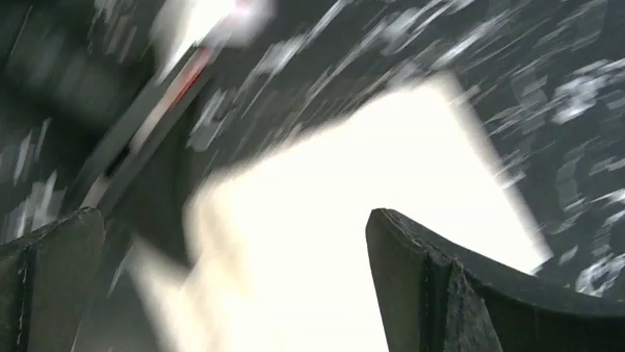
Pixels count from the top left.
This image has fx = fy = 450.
Q: lateral offset of the towel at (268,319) from the end effector's fingertips. [metres] Just the number. Count right as positive. -> 0.015
how far ahead of the gripper tips is the towel along its axis
[metres] Just the number. -> 0.025
